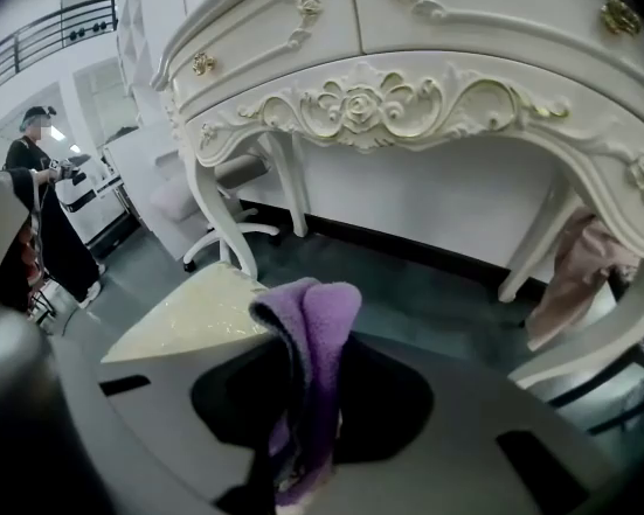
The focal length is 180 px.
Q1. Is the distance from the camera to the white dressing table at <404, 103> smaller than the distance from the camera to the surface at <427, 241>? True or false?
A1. true

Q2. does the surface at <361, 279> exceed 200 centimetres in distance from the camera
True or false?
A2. false

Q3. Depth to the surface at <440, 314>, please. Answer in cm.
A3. 52.8

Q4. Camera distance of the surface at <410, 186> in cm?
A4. 51.7

